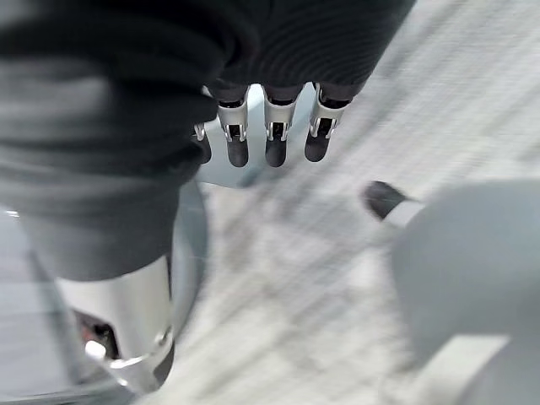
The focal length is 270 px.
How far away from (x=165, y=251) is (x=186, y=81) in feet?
0.18

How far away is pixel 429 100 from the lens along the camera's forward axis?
509 millimetres

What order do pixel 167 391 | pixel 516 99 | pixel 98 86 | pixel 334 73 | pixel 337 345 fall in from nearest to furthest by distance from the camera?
pixel 98 86
pixel 334 73
pixel 516 99
pixel 337 345
pixel 167 391

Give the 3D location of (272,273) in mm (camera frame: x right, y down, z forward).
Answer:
(36, 146, 660)

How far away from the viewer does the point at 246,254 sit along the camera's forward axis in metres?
0.70

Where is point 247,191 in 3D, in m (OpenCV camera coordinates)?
(-0.026, -0.062, 0.700)

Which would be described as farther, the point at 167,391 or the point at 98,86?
the point at 167,391

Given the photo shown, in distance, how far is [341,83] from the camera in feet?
0.29

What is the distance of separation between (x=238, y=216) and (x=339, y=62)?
640mm

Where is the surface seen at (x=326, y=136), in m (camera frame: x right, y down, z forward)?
(0.047, -0.054, 0.182)

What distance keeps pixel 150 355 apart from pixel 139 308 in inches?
1.53

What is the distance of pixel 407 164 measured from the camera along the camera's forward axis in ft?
1.72

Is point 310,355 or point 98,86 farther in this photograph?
point 310,355

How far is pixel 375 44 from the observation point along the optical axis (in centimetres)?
7.5

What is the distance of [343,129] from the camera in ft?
1.92

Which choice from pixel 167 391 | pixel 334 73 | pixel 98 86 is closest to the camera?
pixel 98 86

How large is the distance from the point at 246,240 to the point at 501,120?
0.56 meters

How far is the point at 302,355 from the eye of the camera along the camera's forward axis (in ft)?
2.03

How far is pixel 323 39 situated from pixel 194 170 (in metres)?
0.05

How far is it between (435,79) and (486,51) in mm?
87

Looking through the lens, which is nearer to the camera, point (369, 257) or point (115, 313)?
point (115, 313)

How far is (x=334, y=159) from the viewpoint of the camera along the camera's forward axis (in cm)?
59.2

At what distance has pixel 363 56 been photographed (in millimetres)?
78
